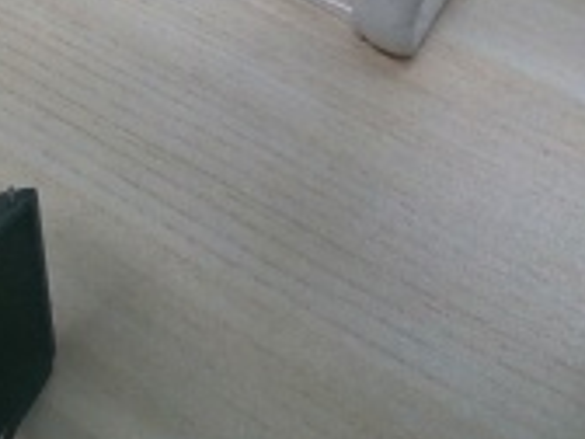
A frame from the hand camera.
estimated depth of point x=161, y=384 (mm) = 99
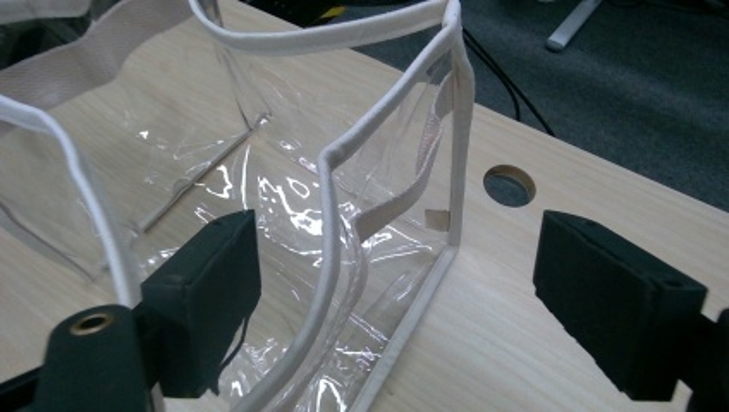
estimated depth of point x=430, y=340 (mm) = 284
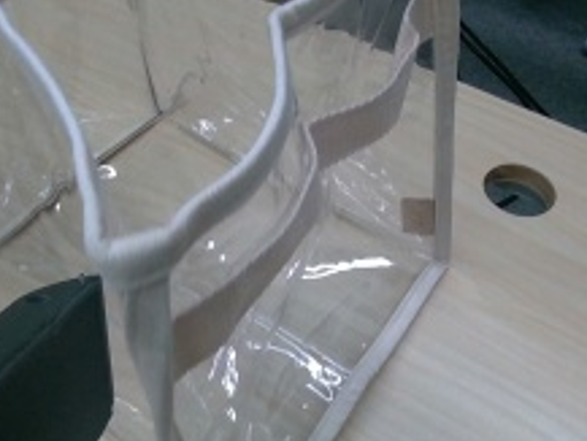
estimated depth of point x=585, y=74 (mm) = 1498
